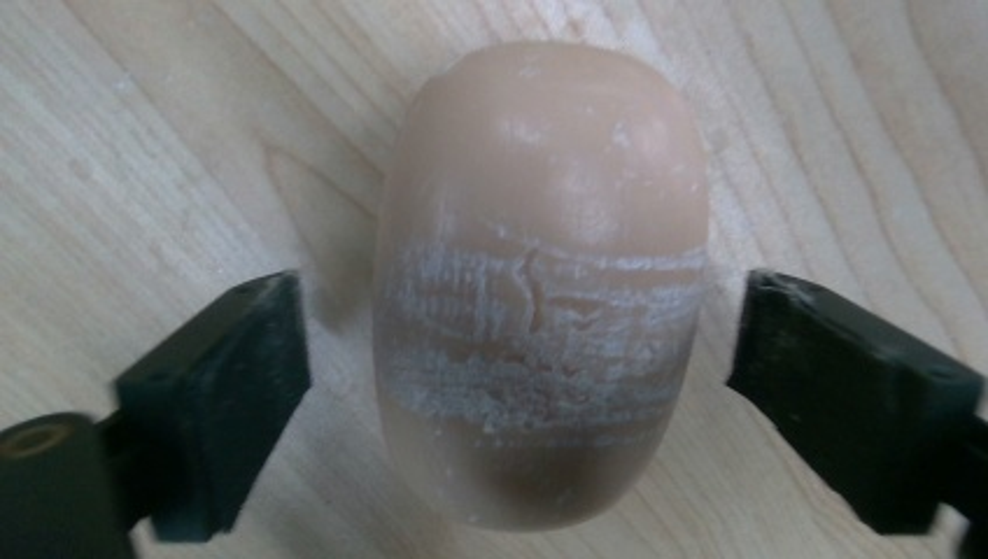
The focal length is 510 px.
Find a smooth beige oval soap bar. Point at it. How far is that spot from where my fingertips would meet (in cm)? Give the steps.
Where the fingertips would meet: at (533, 308), depth ≈ 11.2 cm
Smooth beige oval soap bar: at (544, 234), depth ≈ 6.5 cm
Ahead = object depth − fingertip depth = 6.5 − 11.2 = -4.7 cm
Right of the fingertips ≈ -0.2 cm
Down from the fingertips ≈ -1.2 cm
Distance = √(ahead² + right² + down²) = √((-4.7)² + (-0.2)² + (-1.2)²) = 4.9 cm
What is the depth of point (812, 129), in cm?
9.9
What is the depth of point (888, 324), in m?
0.068
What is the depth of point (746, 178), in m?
0.102
